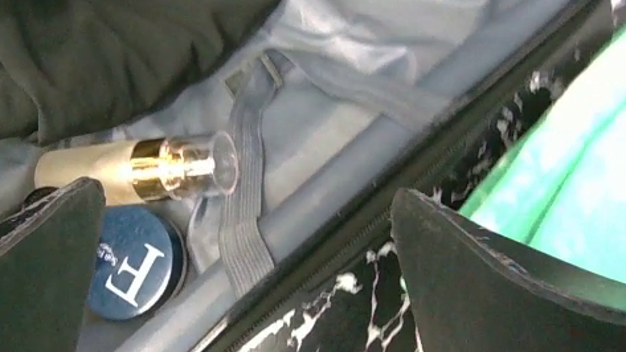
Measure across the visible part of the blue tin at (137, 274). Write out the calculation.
Real span ≈ 6.0 cm
Edges: (128, 320), (150, 211)
Apparent span = √((150 - 128)² + (320 - 211)²) = 111 px
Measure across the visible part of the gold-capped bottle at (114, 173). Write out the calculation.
Real span ≈ 11.9 cm
Edges: (33, 181), (236, 162)
Apparent span = √((236 - 33)² + (181 - 162)²) = 204 px
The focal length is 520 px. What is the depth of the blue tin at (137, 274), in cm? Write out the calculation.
Depth = focal length · real span / apparent span = 520 · 6.0 / 111 = 28.1 cm
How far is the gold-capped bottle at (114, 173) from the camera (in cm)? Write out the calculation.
Depth = focal length · real span / apparent span = 520 · 11.9 / 204 = 30.3 cm
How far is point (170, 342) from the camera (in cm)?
23.1
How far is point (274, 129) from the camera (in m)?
0.322
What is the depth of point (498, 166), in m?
0.240
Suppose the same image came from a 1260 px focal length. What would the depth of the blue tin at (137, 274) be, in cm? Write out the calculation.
Depth = focal length · real span / apparent span = 1260 · 6.0 / 111 = 68.1 cm
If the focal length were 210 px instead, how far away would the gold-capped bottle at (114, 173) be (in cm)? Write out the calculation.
Depth = focal length · real span / apparent span = 210 · 11.9 / 204 = 12.2 cm
